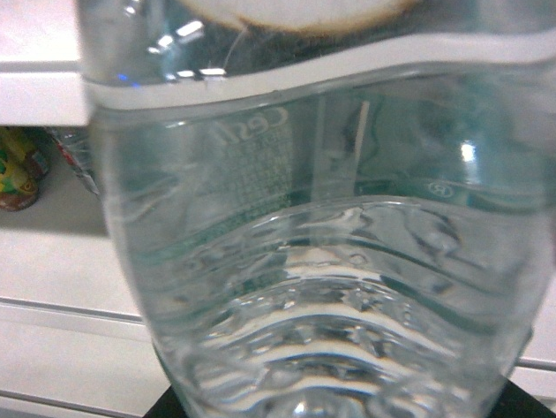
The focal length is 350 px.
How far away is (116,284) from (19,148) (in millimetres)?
290

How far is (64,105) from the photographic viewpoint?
0.191 meters

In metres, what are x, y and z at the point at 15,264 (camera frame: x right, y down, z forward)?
(-0.353, 0.075, 0.477)

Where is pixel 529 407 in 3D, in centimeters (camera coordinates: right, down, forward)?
(5.2, 4.1, 7.0)

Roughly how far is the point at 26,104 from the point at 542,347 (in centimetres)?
45.1

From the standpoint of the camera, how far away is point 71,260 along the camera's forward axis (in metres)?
0.473

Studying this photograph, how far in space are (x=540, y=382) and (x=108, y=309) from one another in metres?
0.451

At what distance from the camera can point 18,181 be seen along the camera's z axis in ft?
1.748

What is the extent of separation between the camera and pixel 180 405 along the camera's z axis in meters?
0.079

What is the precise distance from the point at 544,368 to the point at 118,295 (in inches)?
17.76

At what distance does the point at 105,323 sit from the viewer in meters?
0.407

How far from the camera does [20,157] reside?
54.4 centimetres

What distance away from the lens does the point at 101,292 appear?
1.410 feet

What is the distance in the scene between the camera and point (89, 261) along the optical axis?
0.469 m
